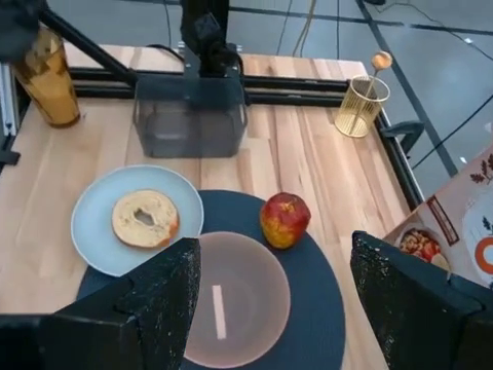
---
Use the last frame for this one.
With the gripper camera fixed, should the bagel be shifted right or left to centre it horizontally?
Right
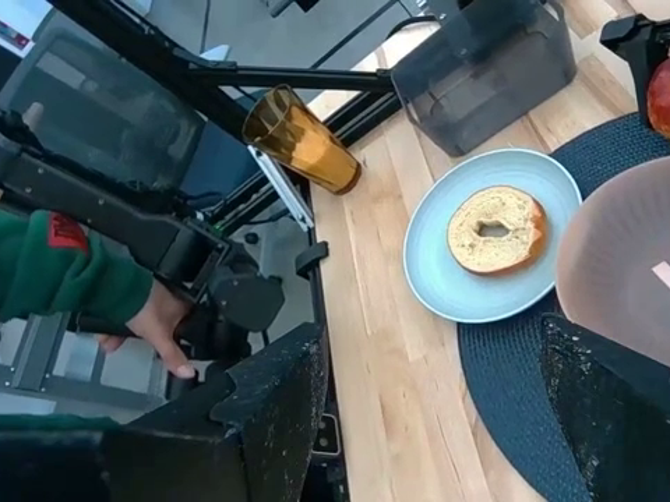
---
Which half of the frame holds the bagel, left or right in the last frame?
Right
